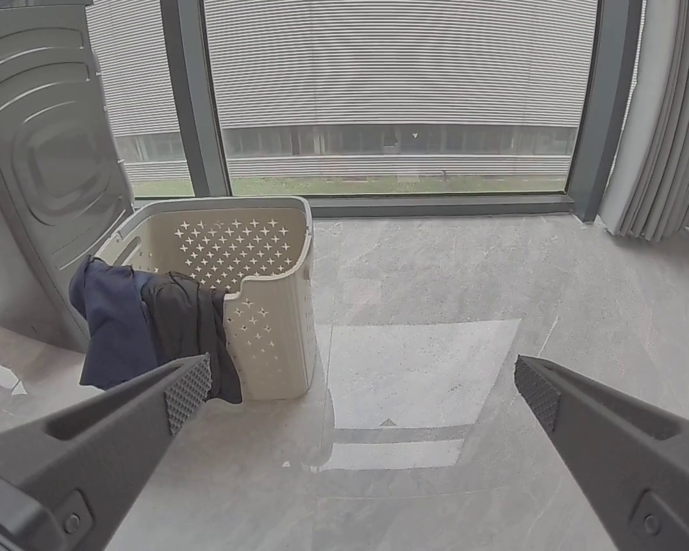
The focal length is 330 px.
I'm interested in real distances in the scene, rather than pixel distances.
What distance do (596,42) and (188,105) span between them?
1.475m

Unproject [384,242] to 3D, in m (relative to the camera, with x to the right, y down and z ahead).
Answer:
(0.136, -0.111, 1.133)

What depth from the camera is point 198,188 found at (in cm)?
111.8

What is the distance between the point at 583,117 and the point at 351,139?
92.7 centimetres

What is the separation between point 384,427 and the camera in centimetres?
65.2

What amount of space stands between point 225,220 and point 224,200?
4.9 cm

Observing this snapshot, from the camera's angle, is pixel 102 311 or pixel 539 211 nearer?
pixel 102 311

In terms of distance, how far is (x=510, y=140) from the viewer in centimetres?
111.7

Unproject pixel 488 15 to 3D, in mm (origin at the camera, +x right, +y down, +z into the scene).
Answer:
(488, -837, 820)

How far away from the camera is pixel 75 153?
630 mm

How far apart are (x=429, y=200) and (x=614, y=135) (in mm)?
751

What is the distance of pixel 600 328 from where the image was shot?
766 millimetres

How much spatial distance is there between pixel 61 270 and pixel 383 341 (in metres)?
0.781

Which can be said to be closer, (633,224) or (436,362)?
(436,362)

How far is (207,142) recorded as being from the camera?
1.064 m

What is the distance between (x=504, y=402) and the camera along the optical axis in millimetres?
663

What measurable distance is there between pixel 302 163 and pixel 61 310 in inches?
36.27

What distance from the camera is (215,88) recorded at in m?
1.024

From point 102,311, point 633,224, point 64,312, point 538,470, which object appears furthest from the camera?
point 633,224

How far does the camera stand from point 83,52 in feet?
1.848

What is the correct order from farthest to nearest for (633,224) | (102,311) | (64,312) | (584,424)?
(633,224)
(64,312)
(102,311)
(584,424)

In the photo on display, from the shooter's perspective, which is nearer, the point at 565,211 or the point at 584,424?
the point at 584,424

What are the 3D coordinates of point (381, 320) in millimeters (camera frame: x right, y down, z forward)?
(95, 117, 869)
